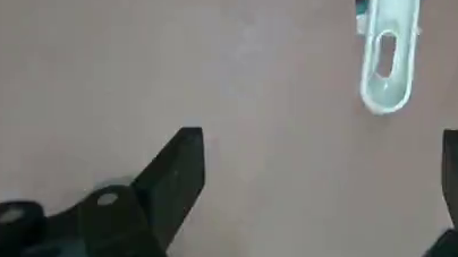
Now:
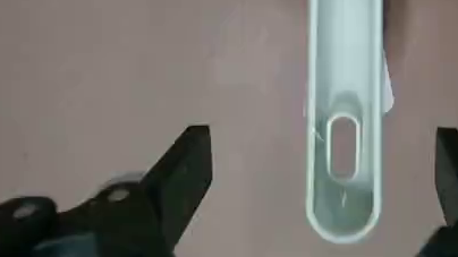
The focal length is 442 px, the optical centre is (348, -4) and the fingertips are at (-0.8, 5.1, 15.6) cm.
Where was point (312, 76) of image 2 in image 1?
[373, 5]
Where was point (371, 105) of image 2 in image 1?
[408, 30]
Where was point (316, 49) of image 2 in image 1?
out of view
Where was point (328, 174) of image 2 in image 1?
[373, 71]
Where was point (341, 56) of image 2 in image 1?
out of view
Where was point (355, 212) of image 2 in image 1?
[392, 95]
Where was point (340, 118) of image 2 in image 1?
[387, 33]
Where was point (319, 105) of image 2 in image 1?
[376, 22]
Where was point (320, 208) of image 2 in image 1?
[369, 90]
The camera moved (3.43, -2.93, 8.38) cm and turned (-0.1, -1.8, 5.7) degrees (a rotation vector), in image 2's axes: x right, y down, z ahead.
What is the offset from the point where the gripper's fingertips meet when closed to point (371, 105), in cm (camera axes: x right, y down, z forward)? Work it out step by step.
Same point in image 1: (408, 30)
Lens distortion: small
Without the rotation = (408, 30) rotated by (0.1, 1.8, -5.7) degrees = (425, 23)
Disparity in y = 23 - 105 = -82 px
Pixels from centre = 23 - (-4) = 27 px
Depth = (focal length × move down - pixels from centre × move ahead) / disparity = (442 × (-2.93) - 27 × 8.38) / (-82) = (-1295.06 - 226.26) / (-82) = -1521.32 / (-82) = 18.6 cm
Right of the camera = (x - centre x) × depth / focal length = (371 - 348) × 18.6 / 442 = 1.0 cm
Down from the camera = (y - centre y) × depth / focal length = (105 - (-4)) × 18.6 / 442 = 4.6 cm
Offset = (right, down, depth) - fingertips = (1.0, 4.6, 18.6) - (-0.8, 5.1, 15.6) = (1.8, -0.5, 3.0) cm
Between the fingers? no
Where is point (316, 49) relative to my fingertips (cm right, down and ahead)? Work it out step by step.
Same point in image 1: out of view, so can't triangulate
Depth ≈ 17.7 cm
Right of the camera = (x - centre x) × depth / focal length = (316 - 348) × 17.7 / 442 = -1.3 cm
Down from the camera = (y - centre y) × depth / focal length = (49 - (-4)) × 17.7 / 442 = 2.1 cm
Offset = (right, down, depth) - fingertips = (-1.3, 2.1, 17.7) - (-0.8, 5.1, 15.6) = (-0.5, -3.0, 2.1) cm
Between the fingers? no
